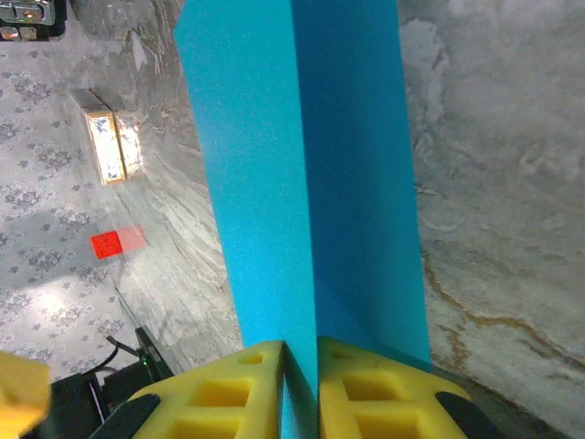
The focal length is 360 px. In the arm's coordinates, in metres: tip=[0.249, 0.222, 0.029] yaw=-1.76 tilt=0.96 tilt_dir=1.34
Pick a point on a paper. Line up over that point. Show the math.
Paper: at (274, 165)
Spot straight below the gripper: (297, 355)
Offset right in the picture ~ 0.000 m
Offset up in the picture ~ 0.051 m
Picture right, in the arm's axes = (cos(yaw), sin(yaw)) = (cos(-1.76), sin(-1.76)) = (-0.188, -0.982)
Picture up, in the arm's axes = (-sin(yaw), cos(yaw)) = (0.982, -0.188)
Move = offset right * picture right + offset up * picture up = 0.000 * (-0.188, -0.982) + 0.051 * (0.982, -0.188) = (0.050, -0.010) m
Goal = tip + move = (0.249, 0.222) + (0.050, -0.010) = (0.299, 0.212) m
Distance to move = sqrt(0.050**2 + (-0.010)**2) = 0.051 m
Lined up to begin with (within 0.02 m)? 0.051 >= 0.02, so no
